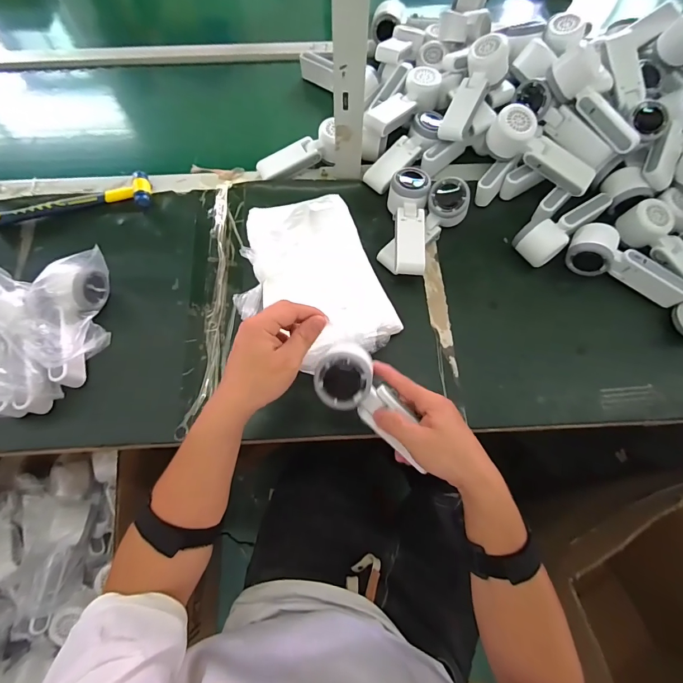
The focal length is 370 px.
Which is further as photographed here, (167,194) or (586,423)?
(167,194)

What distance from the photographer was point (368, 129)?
58.9 cm

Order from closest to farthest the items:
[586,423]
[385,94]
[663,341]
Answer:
[586,423], [663,341], [385,94]

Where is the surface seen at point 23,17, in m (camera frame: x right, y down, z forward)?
(-0.868, -0.887, 1.023)

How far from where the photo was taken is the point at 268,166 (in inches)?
24.03

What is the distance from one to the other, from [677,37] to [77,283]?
940 millimetres

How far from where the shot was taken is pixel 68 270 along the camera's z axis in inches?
18.67

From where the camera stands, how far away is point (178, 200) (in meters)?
0.614

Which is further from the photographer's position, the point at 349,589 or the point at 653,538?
the point at 653,538

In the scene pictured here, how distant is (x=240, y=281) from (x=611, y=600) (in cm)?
127.4

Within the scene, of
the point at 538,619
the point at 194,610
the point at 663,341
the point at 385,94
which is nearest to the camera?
the point at 538,619

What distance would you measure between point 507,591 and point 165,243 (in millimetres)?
626

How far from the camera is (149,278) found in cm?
56.3

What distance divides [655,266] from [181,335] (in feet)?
2.196

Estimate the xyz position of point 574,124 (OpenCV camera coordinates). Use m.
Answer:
(0.346, -0.321, 0.554)

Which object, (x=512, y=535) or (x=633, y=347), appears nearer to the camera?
(x=512, y=535)

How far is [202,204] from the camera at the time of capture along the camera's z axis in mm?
608

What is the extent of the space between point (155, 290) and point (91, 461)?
13.45 inches

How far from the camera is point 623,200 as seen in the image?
569mm

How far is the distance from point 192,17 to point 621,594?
2.428m

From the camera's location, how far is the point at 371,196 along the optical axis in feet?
1.967

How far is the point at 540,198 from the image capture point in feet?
1.896

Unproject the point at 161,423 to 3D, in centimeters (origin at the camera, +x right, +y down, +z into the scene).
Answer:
(-25.2, 11.6, 52.6)
